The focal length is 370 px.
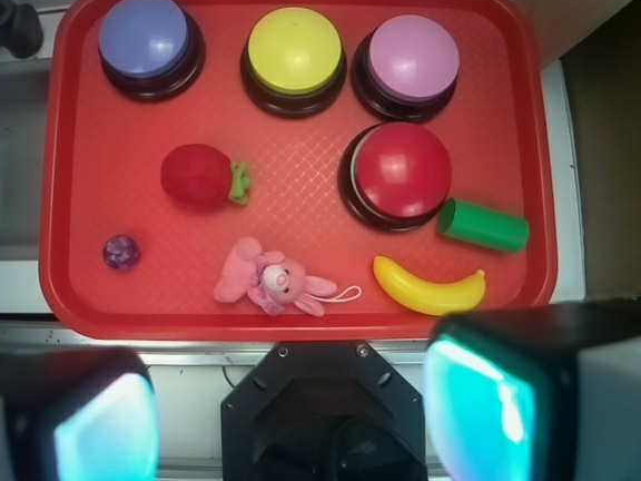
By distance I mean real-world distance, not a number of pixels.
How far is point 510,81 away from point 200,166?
26.9 centimetres

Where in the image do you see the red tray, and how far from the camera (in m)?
(78,288), 0.264 m

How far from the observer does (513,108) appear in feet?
1.028

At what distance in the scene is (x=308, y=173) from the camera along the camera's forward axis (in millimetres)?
290

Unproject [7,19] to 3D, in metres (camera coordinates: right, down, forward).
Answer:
(-0.243, -0.173, 0.241)

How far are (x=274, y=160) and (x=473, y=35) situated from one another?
0.207m

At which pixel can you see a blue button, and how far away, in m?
[145,39], 0.256 m

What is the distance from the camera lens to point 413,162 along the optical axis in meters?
0.260

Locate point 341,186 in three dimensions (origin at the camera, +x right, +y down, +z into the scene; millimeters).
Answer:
(16, -42, 285)

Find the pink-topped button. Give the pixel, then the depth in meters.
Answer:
(413, 59), 0.271 meters

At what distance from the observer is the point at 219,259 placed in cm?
27.8

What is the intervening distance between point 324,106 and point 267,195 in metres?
0.083

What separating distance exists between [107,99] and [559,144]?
0.384 m

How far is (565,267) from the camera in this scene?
0.313m

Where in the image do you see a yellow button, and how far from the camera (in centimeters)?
[294,52], 26.4 centimeters

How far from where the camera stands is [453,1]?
30.8 centimetres

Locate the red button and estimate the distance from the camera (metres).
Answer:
(401, 170), 0.259 metres

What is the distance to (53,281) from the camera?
253mm

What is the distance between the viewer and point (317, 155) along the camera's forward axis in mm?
292
